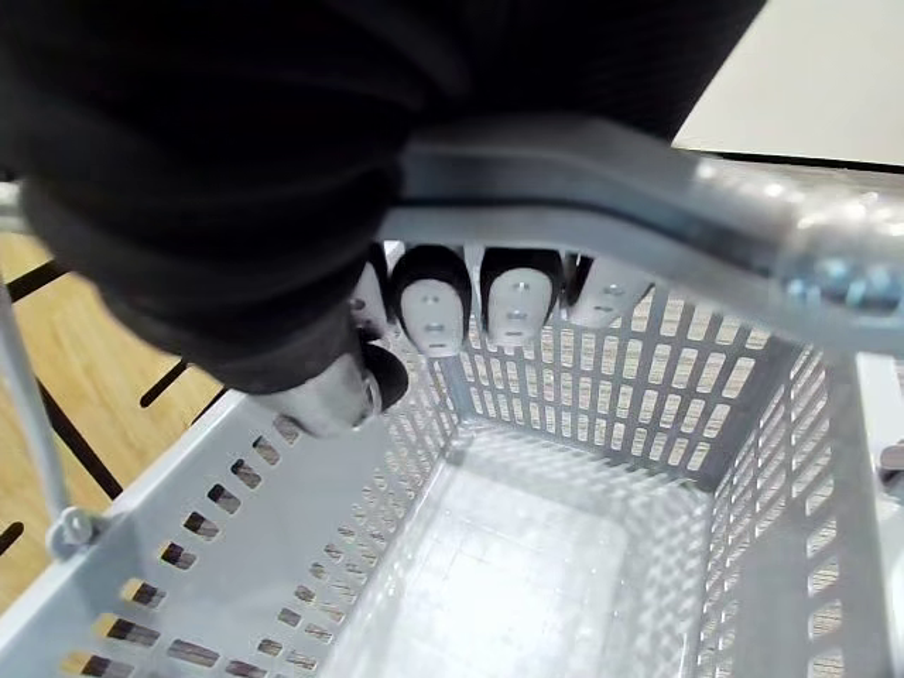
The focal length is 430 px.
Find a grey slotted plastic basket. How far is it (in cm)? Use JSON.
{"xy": [636, 497], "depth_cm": 32.9}
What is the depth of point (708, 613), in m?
0.253
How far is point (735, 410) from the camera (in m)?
0.257
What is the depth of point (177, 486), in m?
0.166
